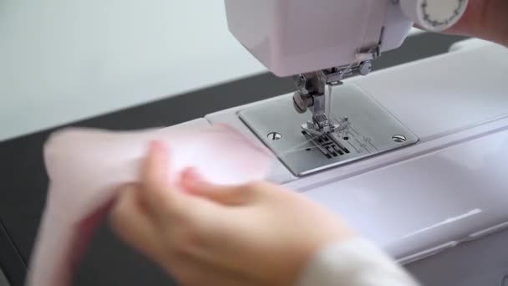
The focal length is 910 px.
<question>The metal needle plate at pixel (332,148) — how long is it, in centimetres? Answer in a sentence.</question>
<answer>It measures roughly 8.3 centimetres.</answer>
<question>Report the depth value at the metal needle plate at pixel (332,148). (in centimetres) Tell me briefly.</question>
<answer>Approximately 46.5 centimetres.</answer>
